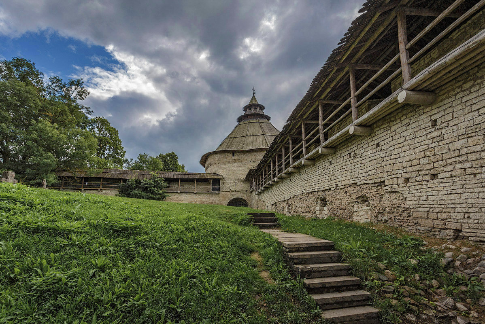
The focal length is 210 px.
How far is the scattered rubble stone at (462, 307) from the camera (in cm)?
289.6
